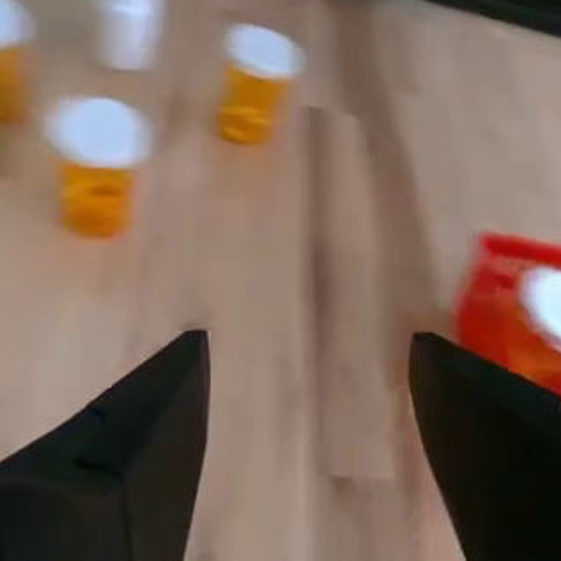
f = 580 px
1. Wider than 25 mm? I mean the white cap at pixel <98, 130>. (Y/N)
Y
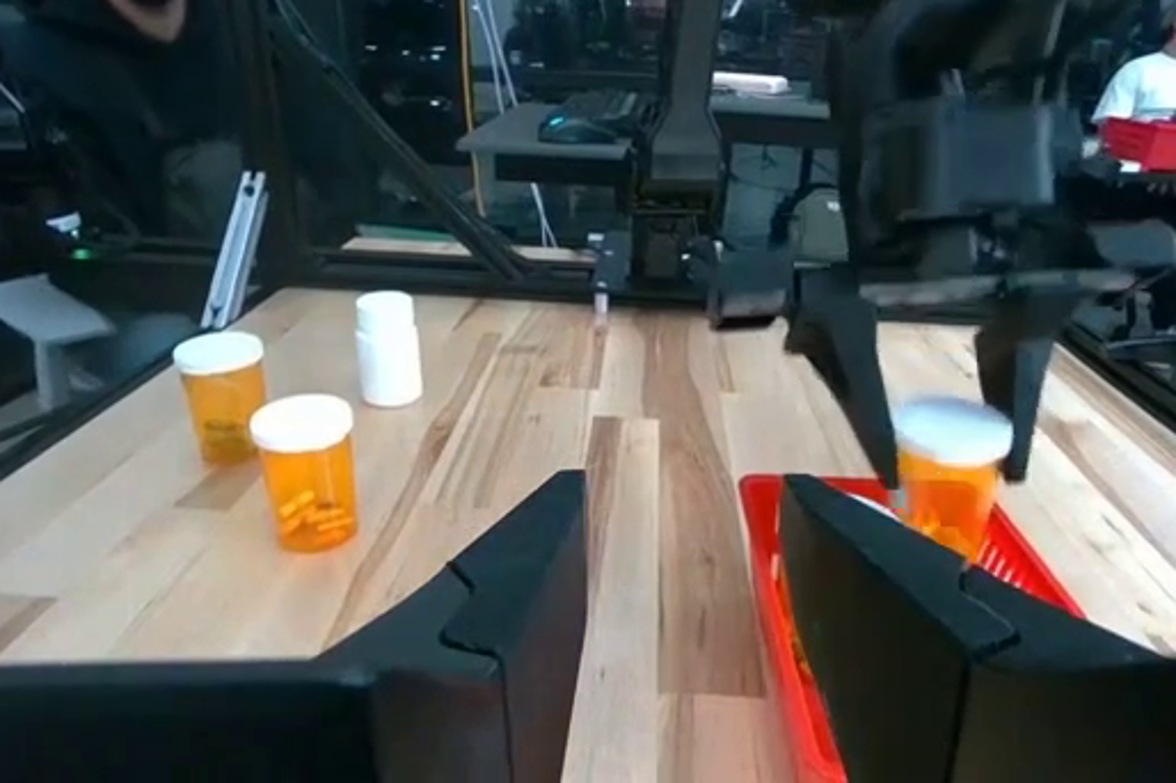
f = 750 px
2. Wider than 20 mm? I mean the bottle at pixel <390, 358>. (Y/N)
Y
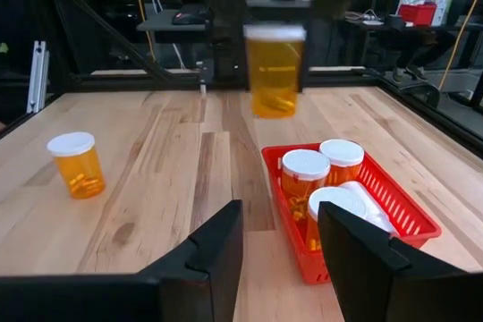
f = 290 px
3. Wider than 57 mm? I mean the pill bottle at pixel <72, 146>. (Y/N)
N
